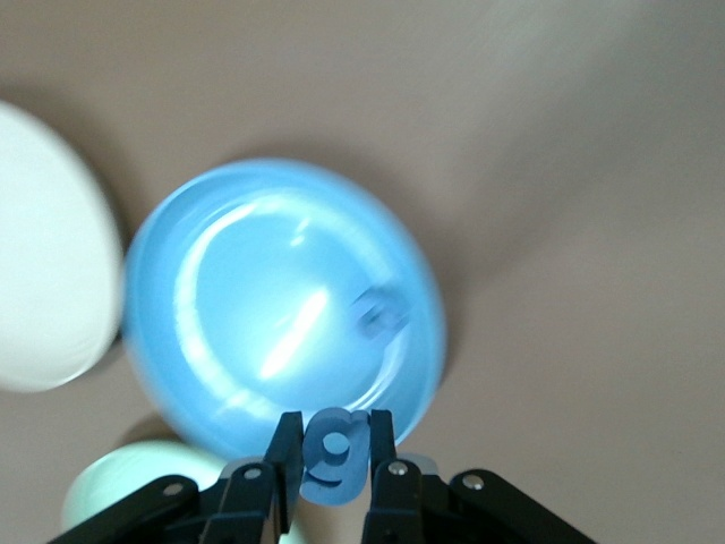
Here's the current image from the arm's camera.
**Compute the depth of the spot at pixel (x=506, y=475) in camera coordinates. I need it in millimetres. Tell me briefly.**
In this image, the depth of the spot at pixel (x=506, y=475) is roughly 262 millimetres.

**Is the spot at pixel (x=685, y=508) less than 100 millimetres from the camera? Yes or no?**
No.

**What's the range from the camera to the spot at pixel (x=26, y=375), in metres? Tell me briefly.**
The estimated depth of the spot at pixel (x=26, y=375) from the camera is 0.303 metres.

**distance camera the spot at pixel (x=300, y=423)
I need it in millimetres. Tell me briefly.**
The spot at pixel (x=300, y=423) sits 152 millimetres from the camera.

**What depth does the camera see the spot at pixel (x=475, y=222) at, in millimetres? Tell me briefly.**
The spot at pixel (x=475, y=222) appears at a camera distance of 232 millimetres.

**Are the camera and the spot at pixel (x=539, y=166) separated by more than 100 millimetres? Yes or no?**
Yes.

